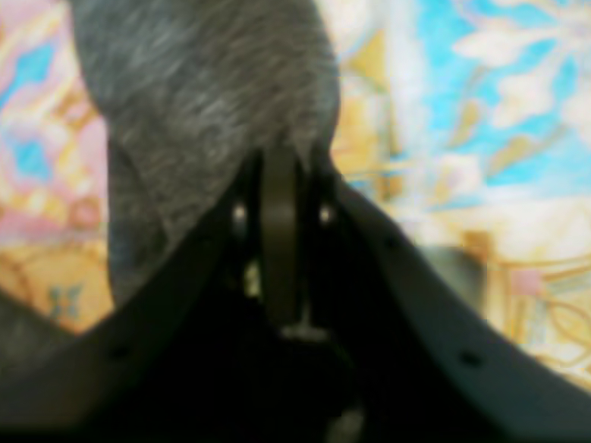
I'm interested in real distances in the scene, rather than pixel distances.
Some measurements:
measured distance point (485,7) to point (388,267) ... 94 mm
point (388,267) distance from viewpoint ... 75 mm
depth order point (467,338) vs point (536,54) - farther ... point (536,54)
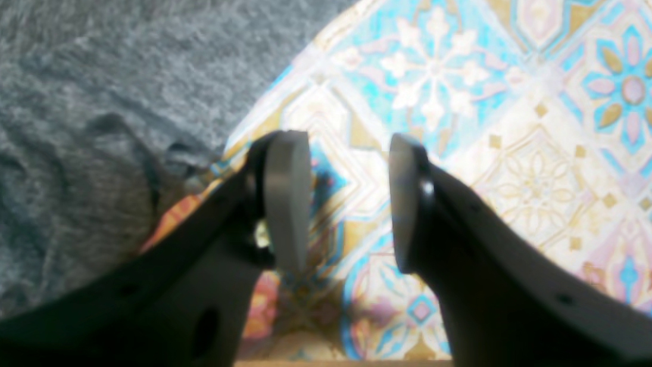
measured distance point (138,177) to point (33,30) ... 87 mm
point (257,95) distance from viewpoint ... 168 mm
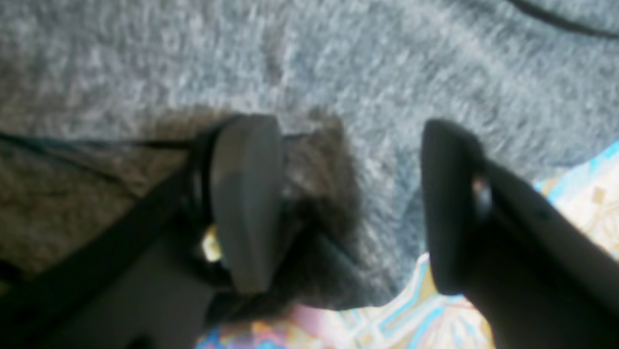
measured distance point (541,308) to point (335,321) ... 103 mm
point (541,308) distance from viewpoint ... 63 mm
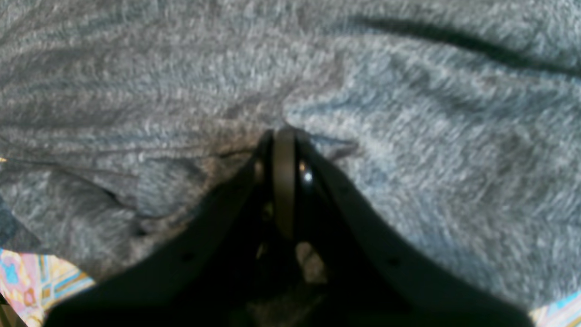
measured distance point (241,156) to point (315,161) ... 38 mm
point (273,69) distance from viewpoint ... 115 mm
